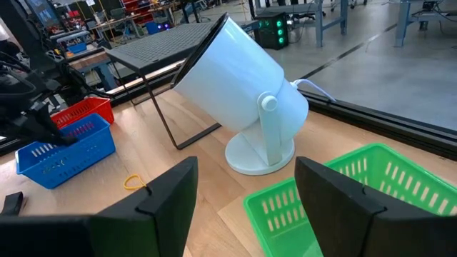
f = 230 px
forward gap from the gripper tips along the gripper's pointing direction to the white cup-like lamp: 14.2 cm
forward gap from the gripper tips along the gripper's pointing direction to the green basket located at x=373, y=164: 11.2 cm
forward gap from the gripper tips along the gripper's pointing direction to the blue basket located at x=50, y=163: 23.7 cm
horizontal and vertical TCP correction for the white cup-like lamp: 0.8 cm left and 1.7 cm up
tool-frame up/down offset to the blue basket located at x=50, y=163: 13.3 cm down
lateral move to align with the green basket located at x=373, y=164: 13.8 cm right
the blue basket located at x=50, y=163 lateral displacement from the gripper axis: 30.4 cm left
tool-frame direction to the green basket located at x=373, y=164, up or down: down
